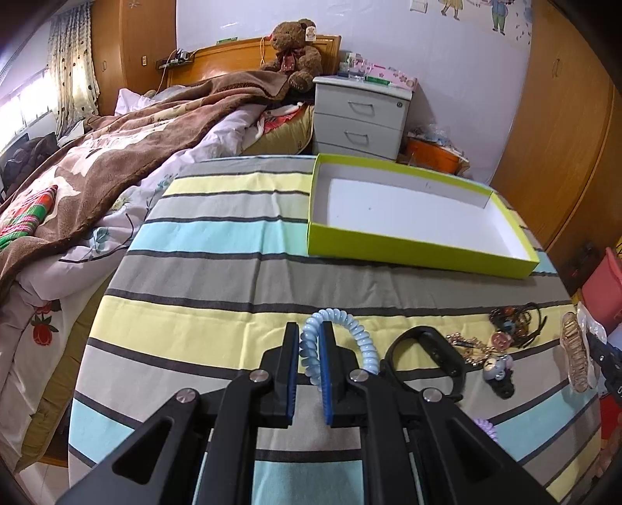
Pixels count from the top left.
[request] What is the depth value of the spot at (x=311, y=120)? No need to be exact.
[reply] 91cm
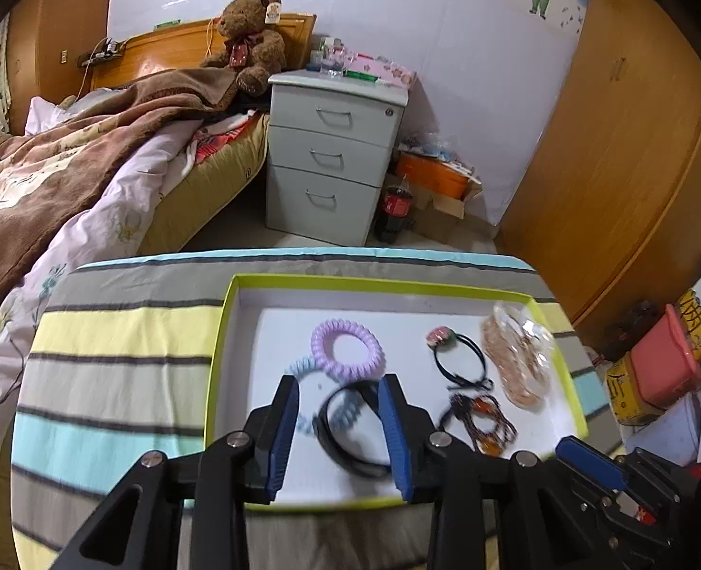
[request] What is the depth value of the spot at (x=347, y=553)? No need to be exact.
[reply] 12cm
